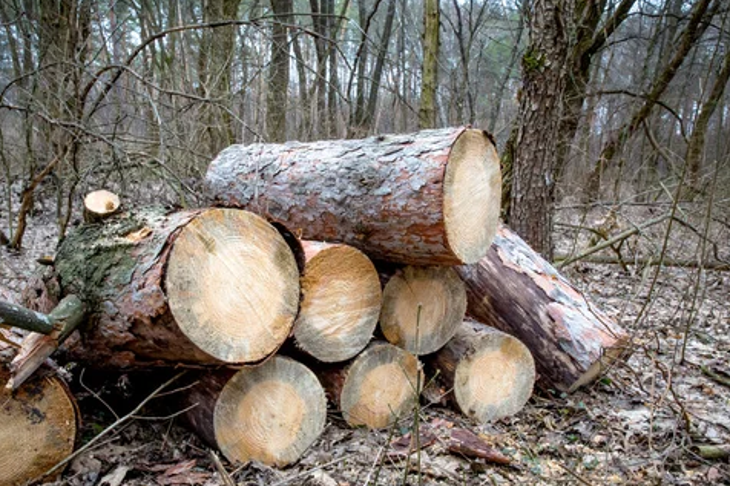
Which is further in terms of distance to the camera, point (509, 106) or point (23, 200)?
point (509, 106)

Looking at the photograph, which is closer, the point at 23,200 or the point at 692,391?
the point at 692,391

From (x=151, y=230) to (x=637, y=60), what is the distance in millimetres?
16872

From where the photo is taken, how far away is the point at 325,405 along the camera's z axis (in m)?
2.61

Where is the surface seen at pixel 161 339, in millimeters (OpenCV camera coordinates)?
(-788, 375, 2125)

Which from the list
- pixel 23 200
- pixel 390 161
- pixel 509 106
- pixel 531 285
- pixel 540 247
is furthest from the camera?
pixel 509 106

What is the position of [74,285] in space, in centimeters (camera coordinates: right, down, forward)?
(-126, 19, 238)

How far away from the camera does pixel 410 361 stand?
2882mm

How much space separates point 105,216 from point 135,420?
40.1 inches

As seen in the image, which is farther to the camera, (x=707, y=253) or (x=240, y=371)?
(x=707, y=253)

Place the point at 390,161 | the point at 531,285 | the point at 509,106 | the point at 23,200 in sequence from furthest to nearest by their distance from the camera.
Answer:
the point at 509,106
the point at 23,200
the point at 531,285
the point at 390,161

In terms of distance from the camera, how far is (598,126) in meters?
12.3

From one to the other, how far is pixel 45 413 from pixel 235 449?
79 cm

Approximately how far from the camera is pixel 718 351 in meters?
3.95

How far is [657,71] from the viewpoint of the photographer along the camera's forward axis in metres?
10.9

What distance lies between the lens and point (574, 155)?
9.90m

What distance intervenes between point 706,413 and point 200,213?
2.80 m

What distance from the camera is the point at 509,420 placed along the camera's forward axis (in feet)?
9.76

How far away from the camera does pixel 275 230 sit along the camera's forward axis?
2.35m

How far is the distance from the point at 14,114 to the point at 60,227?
5.10 meters

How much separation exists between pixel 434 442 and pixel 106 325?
1534 millimetres

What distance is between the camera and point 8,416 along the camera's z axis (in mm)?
2122

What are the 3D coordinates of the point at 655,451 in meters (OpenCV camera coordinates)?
(1.33, 0.96, 2.59)
